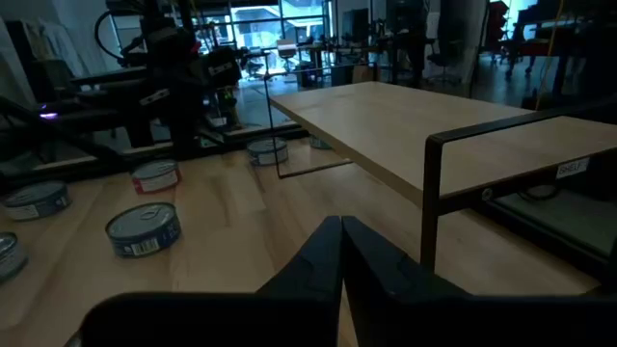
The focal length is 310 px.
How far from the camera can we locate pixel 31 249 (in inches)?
16.83

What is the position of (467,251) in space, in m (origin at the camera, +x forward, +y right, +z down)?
(0.346, 0.177, 0.084)

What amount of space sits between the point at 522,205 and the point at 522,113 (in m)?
0.163

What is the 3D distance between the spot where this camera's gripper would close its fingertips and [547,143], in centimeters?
20.5

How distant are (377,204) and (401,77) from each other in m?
2.979

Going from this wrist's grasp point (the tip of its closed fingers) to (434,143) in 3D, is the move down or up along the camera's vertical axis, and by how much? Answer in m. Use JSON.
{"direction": "up", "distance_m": 0.036}

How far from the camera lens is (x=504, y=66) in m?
3.048

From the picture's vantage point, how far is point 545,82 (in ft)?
7.413

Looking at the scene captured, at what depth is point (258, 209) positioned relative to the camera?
0.472m

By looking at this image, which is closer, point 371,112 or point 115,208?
point 371,112

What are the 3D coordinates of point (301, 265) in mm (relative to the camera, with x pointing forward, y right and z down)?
(68, -2, 20)

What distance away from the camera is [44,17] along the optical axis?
3063mm

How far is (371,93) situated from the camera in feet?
1.486

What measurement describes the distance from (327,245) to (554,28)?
3159 millimetres

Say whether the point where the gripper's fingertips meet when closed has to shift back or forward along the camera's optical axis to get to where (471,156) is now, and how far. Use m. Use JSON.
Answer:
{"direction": "forward", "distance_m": 0.109}

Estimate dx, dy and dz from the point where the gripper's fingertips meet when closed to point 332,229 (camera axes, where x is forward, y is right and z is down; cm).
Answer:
(-1.8, -0.4, -0.3)

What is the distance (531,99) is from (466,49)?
110.3cm

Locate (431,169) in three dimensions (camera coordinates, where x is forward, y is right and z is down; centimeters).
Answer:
(17.2, 6.8, -0.3)

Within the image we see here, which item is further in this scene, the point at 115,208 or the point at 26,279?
the point at 115,208

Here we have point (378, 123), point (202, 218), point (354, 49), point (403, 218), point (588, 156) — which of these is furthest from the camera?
point (354, 49)

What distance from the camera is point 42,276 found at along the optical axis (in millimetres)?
371

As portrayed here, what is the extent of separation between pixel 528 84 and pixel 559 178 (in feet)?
10.217

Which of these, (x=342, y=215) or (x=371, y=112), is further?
(x=342, y=215)

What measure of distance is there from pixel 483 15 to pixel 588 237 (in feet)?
11.383

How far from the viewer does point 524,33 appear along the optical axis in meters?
2.840

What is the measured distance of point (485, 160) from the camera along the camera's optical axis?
0.210 metres

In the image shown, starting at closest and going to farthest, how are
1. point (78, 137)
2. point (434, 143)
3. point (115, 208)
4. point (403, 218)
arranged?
1. point (434, 143)
2. point (403, 218)
3. point (115, 208)
4. point (78, 137)
